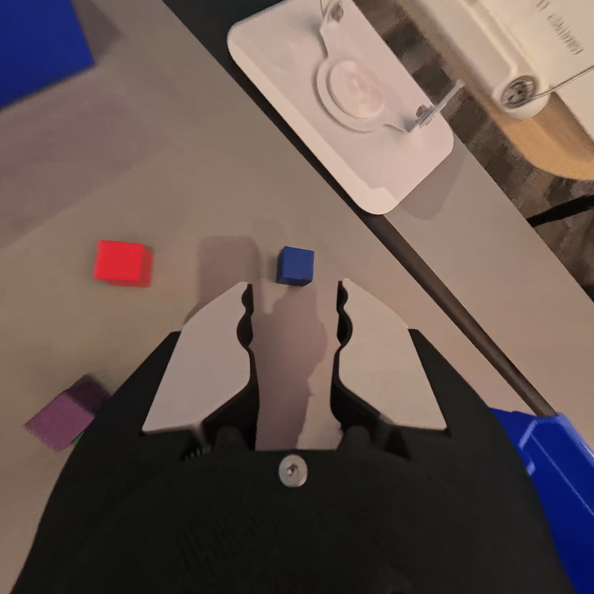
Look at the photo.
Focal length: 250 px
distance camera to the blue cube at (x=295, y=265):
19.5 cm
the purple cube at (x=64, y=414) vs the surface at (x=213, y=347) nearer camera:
the surface at (x=213, y=347)
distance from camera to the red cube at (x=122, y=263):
16.2 cm
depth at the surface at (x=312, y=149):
23.6 cm
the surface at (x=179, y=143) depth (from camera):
20.8 cm
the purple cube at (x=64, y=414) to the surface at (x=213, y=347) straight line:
13.1 cm
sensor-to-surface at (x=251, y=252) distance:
21.2 cm
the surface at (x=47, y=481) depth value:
15.7 cm
